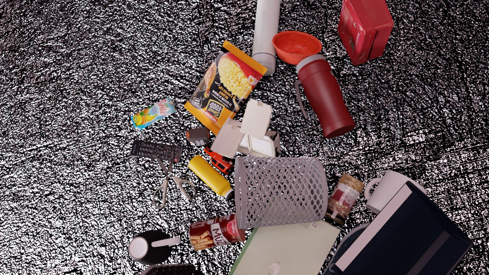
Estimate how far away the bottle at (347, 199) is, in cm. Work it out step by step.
Opposite edges: (354, 177), (331, 219)
Actual size across the line of sight ≈ 11.1 cm
Size in pixels = sqrt((354 - 331)^2 + (219 - 177)^2) = 48 px
Focal length ≈ 350 px
Depth = focal length * actual size / size in pixels = 350 * 11.1 / 48 = 80.9 cm
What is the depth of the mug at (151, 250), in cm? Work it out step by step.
Opposite edges: (129, 243), (180, 243)
Actual size across the line of sight ≈ 12.5 cm
Size in pixels = 180 - 129 = 51 px
Depth = focal length * actual size / size in pixels = 350 * 12.5 / 51 = 85.8 cm
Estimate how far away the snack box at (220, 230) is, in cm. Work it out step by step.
Opposite edges: (190, 240), (244, 230)
Actual size across the line of sight ≈ 13.4 cm
Size in pixels = sqrt((244 - 190)^2 + (240 - 230)^2) = 55 px
Depth = focal length * actual size / size in pixels = 350 * 13.4 / 55 = 85.3 cm
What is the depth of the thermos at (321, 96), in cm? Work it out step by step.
Opposite edges: (304, 58), (336, 136)
Actual size across the line of sight ≈ 21.0 cm
Size in pixels = sqrt((336 - 304)^2 + (136 - 58)^2) = 84 px
Depth = focal length * actual size / size in pixels = 350 * 21.0 / 84 = 87.5 cm
